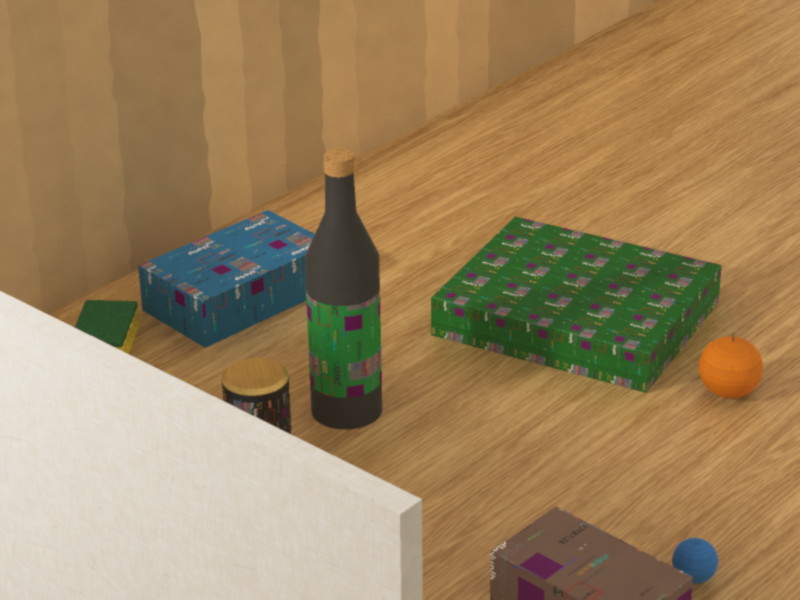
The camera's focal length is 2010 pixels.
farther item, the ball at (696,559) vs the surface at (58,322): ball at (696,559)
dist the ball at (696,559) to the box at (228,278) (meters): 0.68
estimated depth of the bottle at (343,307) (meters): 2.03
